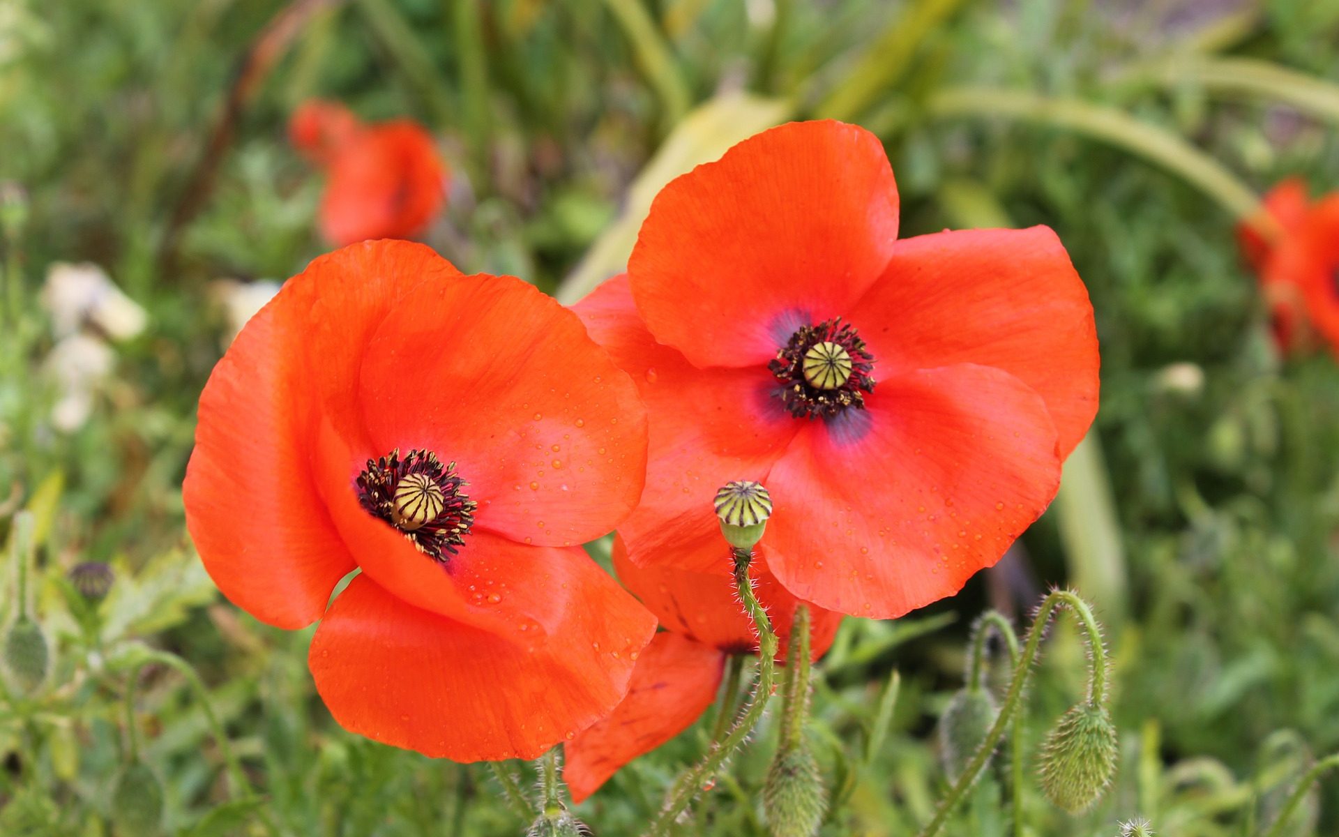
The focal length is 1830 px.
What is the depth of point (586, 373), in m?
0.29
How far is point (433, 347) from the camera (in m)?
0.29
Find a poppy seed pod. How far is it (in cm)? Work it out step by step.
Location: (1079, 757)
Edge pixels: (1065, 809), (1093, 706)
Size in pixels = sqrt((1093 - 1065)^2 + (809 - 706)^2) = 107 px
Physical size: about 1.7 cm
Depth = focal length * physical size / size in pixels = 1830 * 1.7 / 107 = 29.1 cm
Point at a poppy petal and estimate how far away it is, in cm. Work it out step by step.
Location: (477, 669)
Edge pixels: (316, 682), (646, 644)
Size in pixels = sqrt((646 - 316)^2 + (682 - 644)^2) = 332 px
Physical size: about 4.9 cm
Depth = focal length * physical size / size in pixels = 1830 * 4.9 / 332 = 27.0 cm
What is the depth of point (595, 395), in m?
0.29
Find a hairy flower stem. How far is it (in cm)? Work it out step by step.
Location: (209, 718)
Edge pixels: (137, 655), (277, 832)
Size in pixels = sqrt((277 - 137)^2 + (832 - 655)^2) = 226 px
Physical size: about 4.0 cm
Depth = focal length * physical size / size in pixels = 1830 * 4.0 / 226 = 32.4 cm
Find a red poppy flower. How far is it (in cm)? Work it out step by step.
Location: (425, 499)
Edge pixels: (312, 266), (549, 743)
Size in pixels = sqrt((549 - 312)^2 + (743 - 266)^2) = 533 px
Physical size: about 8.2 cm
Depth = focal length * physical size / size in pixels = 1830 * 8.2 / 533 = 28.2 cm
